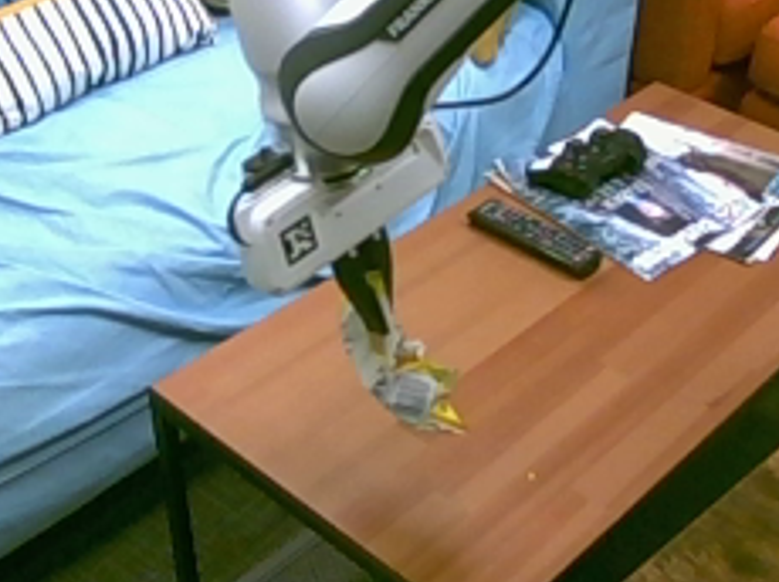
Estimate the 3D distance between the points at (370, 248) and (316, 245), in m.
0.066
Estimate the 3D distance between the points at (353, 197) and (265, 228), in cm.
8.8
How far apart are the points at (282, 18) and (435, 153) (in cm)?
21.2
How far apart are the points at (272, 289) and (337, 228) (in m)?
0.073
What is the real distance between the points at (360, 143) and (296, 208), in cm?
15.6
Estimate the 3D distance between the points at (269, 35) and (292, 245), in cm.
16.5
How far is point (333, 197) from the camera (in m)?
1.047
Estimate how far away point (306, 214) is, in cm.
103.1
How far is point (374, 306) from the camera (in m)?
1.114
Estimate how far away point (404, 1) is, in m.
0.828
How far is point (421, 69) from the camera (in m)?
0.846
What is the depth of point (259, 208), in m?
1.003
